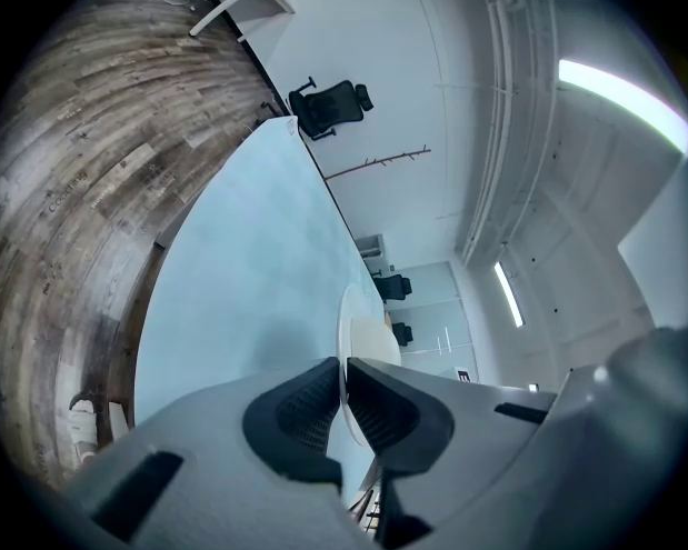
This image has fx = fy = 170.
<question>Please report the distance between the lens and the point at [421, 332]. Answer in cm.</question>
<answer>338.1 centimetres</answer>
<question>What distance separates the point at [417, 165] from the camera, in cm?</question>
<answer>235.8 centimetres</answer>
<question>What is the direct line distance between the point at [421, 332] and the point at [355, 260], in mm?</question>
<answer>3489 millimetres</answer>
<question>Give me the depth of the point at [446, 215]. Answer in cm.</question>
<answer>319.0 centimetres</answer>
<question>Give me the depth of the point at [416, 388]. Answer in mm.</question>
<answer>63 millimetres</answer>
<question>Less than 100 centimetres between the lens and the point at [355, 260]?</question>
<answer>Yes</answer>
